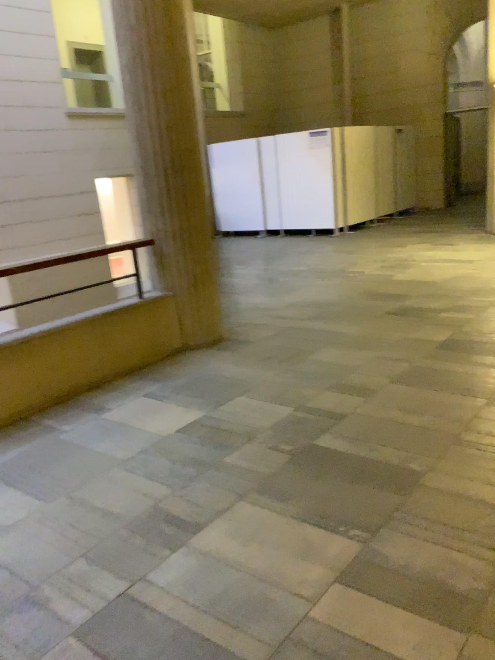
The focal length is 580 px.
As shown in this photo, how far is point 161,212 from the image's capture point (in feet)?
14.6

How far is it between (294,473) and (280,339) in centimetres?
211

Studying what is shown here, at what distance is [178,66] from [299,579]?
3.66 m

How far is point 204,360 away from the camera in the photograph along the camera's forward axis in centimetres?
440

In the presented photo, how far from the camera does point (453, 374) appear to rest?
3689 millimetres

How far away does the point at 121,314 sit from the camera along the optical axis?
4.28 m

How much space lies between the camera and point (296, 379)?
3857 millimetres

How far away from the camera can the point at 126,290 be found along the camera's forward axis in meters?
4.61

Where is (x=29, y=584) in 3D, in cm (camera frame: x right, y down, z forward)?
(-79, 93, 210)

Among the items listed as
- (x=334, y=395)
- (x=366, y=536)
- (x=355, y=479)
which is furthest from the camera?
(x=334, y=395)

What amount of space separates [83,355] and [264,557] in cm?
236

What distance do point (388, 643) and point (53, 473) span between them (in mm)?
1849

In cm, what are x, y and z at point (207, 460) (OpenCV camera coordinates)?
(-20, 66, 290)

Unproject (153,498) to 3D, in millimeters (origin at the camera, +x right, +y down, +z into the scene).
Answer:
(-421, 756, 2589)

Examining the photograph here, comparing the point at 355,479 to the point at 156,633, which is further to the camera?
the point at 355,479

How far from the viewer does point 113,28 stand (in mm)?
4159

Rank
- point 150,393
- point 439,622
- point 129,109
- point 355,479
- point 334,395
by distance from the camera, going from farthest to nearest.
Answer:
point 129,109
point 150,393
point 334,395
point 355,479
point 439,622

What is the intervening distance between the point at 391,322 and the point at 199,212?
184 centimetres

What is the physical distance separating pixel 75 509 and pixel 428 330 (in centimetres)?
309

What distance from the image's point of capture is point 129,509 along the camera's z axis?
2522 mm

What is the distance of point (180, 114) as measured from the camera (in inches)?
169

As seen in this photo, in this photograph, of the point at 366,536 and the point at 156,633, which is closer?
the point at 156,633

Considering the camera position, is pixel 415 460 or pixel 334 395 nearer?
pixel 415 460
